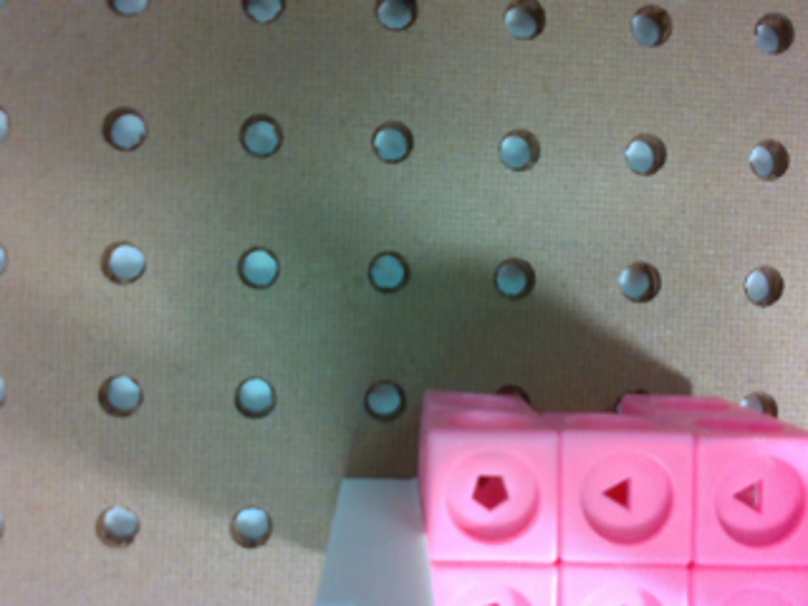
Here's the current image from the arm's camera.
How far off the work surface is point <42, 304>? It's 0.0 inches up.
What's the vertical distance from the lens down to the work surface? It's 5.7 inches up.
